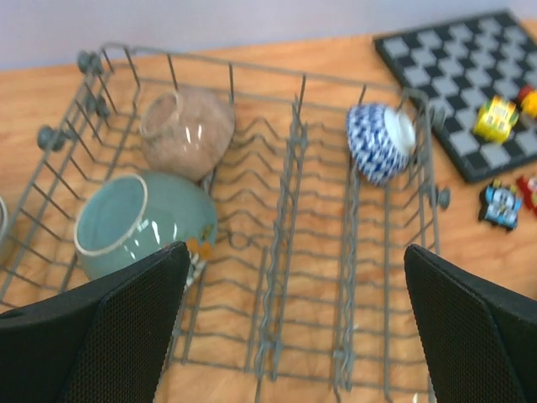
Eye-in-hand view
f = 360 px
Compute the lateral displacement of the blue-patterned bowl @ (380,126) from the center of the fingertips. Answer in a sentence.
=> For the fingers to line up with the blue-patterned bowl @ (380,126), the hand should shift 10.0 cm right.
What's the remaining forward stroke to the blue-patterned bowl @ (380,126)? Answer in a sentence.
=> Ignoring sideways offset, the blue-patterned bowl @ (380,126) is ahead of the fingertips along the gripper's axis by 28.5 cm.
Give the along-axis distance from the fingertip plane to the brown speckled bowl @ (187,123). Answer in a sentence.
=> Ignoring sideways offset, the brown speckled bowl @ (187,123) is ahead of the fingertips along the gripper's axis by 25.5 cm.
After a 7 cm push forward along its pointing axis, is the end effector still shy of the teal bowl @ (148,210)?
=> yes
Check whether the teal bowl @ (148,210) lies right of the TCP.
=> no
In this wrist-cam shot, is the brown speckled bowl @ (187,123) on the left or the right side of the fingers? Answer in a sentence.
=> To center on the brown speckled bowl @ (187,123), the arm must translate left.
